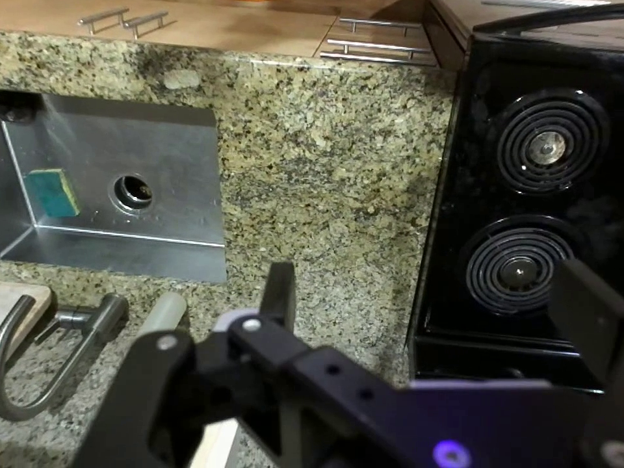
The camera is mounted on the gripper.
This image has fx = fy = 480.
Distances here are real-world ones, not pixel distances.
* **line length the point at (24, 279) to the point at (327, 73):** 87.6 centimetres
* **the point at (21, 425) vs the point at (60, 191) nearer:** the point at (21, 425)
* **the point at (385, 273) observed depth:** 94.6 centimetres
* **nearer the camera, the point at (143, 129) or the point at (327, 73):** the point at (327, 73)
